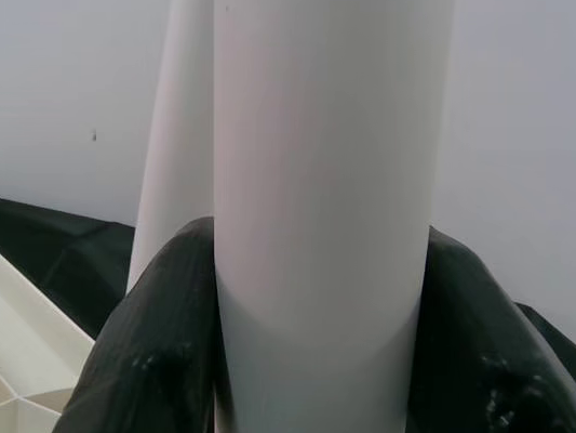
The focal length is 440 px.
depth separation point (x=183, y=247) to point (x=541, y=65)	36 centimetres
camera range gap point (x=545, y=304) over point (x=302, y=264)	44 centimetres
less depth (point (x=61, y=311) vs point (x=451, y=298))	Point (x=451, y=298)
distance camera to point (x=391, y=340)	7 centimetres
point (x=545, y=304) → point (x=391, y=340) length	52 centimetres
